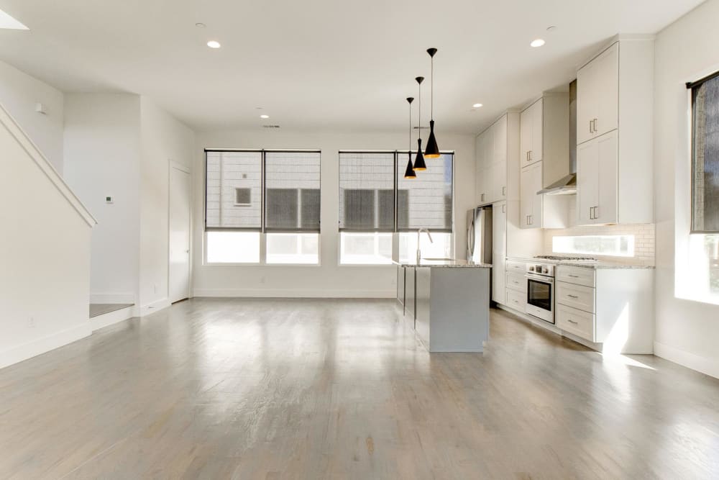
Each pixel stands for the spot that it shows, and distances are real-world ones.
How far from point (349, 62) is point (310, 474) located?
4.21 meters

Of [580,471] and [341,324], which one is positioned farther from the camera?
[341,324]

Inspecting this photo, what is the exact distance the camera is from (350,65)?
15.0 feet

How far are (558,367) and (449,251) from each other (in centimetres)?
428

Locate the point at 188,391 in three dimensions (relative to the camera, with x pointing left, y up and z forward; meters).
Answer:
(1.27, -1.12, 2.82)

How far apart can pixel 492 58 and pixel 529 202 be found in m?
2.34

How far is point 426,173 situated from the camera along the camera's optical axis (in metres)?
7.62

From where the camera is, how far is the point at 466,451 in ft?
6.65

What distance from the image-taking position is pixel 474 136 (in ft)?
25.1

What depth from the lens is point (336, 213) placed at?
7492 millimetres

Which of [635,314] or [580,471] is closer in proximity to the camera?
[580,471]

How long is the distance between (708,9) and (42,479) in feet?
18.6

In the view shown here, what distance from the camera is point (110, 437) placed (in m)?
2.15

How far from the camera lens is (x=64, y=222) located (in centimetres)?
414

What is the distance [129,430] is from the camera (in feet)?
7.30

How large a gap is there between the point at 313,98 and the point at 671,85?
14.0 ft

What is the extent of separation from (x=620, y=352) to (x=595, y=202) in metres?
1.62

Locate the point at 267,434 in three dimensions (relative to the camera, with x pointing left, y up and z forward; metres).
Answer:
(0.53, -1.12, 2.19)

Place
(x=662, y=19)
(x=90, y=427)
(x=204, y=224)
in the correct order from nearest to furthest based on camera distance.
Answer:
1. (x=90, y=427)
2. (x=662, y=19)
3. (x=204, y=224)

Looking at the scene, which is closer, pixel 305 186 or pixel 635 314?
pixel 635 314

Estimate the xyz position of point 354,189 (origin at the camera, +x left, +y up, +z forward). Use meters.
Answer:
(0.09, 1.00, 7.55)

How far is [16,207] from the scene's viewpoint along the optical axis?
11.6 feet

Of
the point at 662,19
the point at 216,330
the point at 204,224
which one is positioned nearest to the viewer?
the point at 662,19
